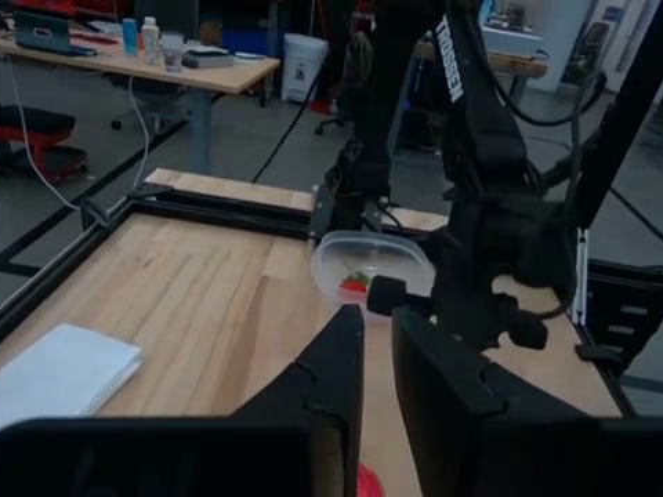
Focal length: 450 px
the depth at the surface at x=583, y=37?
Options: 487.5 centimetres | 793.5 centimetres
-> 487.5 centimetres
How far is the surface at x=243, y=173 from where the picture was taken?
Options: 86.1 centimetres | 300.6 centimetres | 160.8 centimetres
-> 300.6 centimetres
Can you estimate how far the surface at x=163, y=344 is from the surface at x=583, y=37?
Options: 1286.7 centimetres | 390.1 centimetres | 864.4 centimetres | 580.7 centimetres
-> 580.7 centimetres
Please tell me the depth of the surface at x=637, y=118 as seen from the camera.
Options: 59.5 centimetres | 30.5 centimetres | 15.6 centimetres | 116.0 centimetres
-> 59.5 centimetres
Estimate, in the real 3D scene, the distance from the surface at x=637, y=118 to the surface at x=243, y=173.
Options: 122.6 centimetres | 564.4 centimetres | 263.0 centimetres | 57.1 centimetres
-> 263.0 centimetres
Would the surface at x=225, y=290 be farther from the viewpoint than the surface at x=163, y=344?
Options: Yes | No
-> Yes
